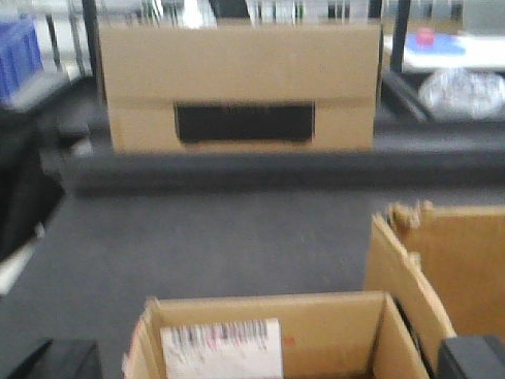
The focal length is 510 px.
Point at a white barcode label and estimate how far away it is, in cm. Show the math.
Location: (222, 349)
Edge pixels: (164, 359), (281, 349)
Size in the image = √((281 − 164)² + (359 − 349)²) = 117 px
True size ≈ 9.7 cm
Distance = focal length × true size ÷ size in the image = 510 × 9.7 ÷ 117 = 42.3 cm
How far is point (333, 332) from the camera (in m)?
0.433
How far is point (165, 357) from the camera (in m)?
0.417
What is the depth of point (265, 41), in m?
0.833
